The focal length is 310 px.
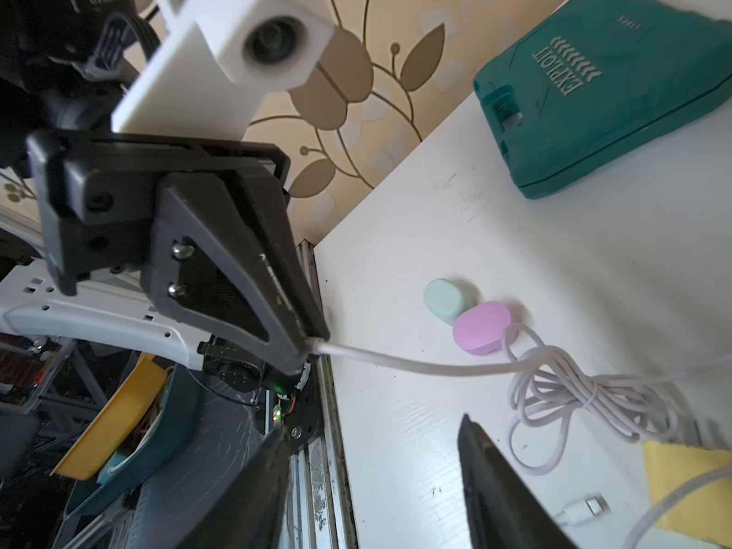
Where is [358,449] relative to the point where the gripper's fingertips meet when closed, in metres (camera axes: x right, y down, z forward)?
(-0.010, 0.133, 0.250)

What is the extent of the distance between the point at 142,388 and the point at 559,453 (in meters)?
0.737

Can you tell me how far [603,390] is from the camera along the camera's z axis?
0.206 metres

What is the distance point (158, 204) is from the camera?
13.0 centimetres

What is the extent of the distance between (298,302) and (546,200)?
0.315 metres

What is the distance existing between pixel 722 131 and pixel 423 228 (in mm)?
296

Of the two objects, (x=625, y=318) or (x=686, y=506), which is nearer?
(x=686, y=506)

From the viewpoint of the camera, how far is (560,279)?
0.934 feet

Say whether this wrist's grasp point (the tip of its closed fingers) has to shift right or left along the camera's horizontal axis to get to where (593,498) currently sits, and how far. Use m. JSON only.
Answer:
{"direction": "right", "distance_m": 0.150}

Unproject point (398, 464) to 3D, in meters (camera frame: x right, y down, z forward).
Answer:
(0.033, 0.175, 0.308)

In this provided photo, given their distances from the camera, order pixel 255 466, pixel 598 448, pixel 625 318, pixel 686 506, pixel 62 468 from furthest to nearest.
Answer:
1. pixel 62 468
2. pixel 625 318
3. pixel 598 448
4. pixel 686 506
5. pixel 255 466

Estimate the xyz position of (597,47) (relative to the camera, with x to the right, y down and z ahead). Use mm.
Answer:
(245, -223, 316)

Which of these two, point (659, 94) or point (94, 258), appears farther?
point (659, 94)

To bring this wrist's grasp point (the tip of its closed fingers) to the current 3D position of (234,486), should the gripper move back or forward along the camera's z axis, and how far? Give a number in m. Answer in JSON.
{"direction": "back", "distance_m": 0.024}

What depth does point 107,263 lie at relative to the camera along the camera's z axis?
0.139 meters

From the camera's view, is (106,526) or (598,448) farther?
(106,526)

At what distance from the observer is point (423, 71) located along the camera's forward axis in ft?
1.802

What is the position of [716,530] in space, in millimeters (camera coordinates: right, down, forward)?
(184, 126, 160)

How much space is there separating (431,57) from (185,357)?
1.920ft

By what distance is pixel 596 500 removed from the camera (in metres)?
0.203

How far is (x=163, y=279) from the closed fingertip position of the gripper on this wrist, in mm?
121

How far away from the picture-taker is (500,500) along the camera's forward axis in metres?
0.068

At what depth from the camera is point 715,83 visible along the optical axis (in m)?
0.251

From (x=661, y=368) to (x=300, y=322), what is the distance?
9.86 inches

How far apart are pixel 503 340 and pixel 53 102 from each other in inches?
13.77

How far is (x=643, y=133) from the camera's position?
27.9 centimetres

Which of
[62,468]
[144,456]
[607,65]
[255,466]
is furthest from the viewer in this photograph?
[62,468]
